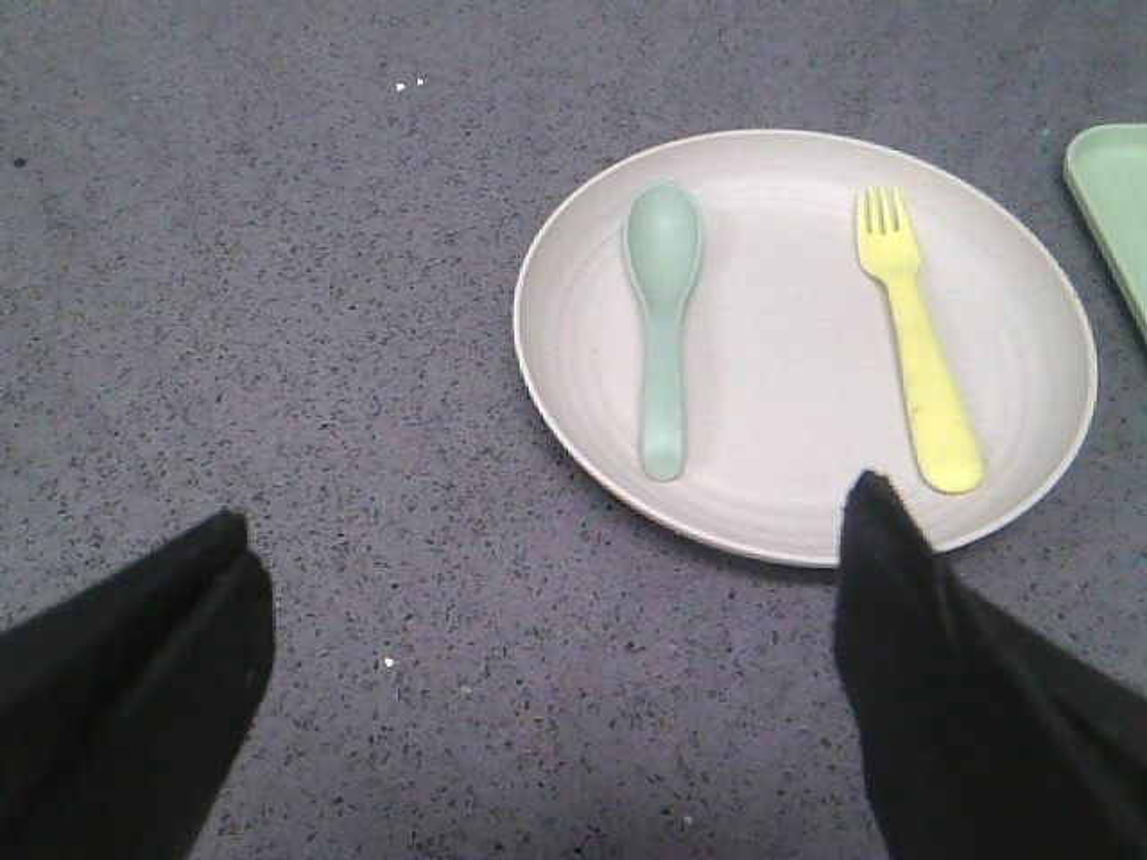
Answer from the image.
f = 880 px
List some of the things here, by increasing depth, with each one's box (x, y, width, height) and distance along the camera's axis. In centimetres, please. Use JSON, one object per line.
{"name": "yellow fork", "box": [855, 188, 129, 305], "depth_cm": 33.1}
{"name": "white plate", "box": [514, 131, 583, 435], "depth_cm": 36.7}
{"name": "green spoon", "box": [624, 183, 79, 297], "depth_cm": 39.7}

